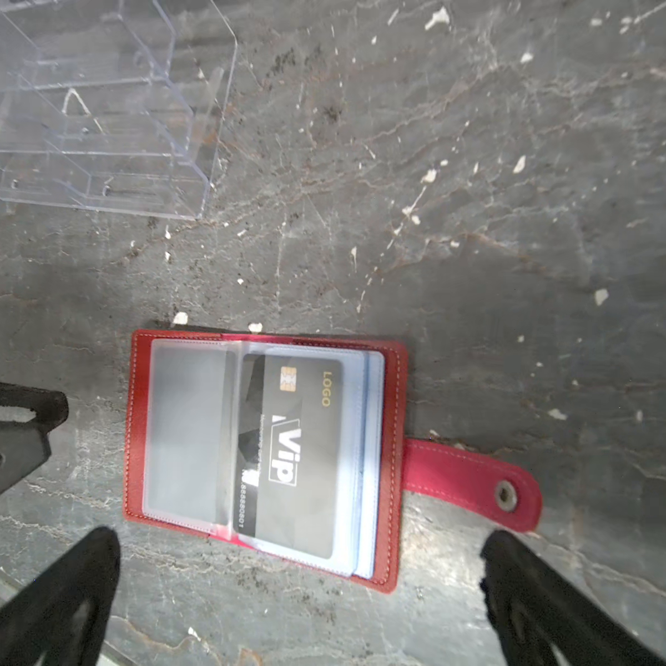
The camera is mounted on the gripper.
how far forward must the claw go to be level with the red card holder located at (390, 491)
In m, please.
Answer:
0.058 meters forward.
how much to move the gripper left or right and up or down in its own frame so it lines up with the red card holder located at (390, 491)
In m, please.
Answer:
In the end effector's frame, pointing the fingers straight at the red card holder located at (390, 491) calls for a shift of 0.041 meters right and 0.048 meters down.
